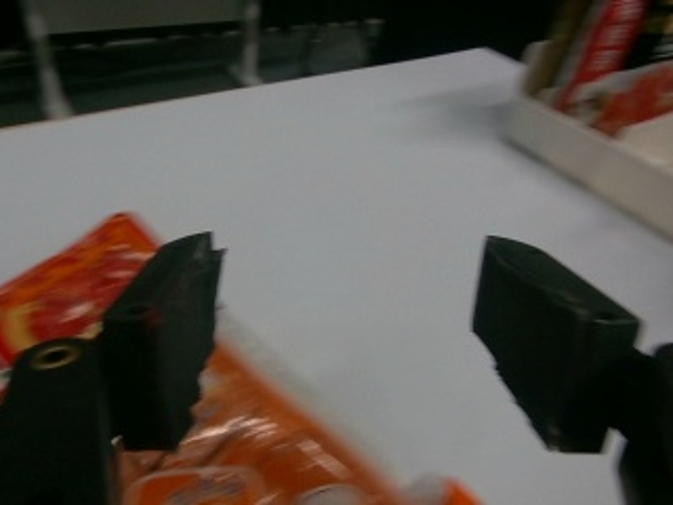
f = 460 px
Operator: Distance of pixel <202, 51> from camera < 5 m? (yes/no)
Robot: yes
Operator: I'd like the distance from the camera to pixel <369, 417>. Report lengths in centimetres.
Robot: 23.5 cm
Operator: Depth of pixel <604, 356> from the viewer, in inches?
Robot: 2.9 in
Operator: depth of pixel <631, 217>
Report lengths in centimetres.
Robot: 42.3 cm
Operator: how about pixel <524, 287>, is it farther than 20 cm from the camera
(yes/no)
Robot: no
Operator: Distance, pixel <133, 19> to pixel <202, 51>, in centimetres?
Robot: 57.2 cm
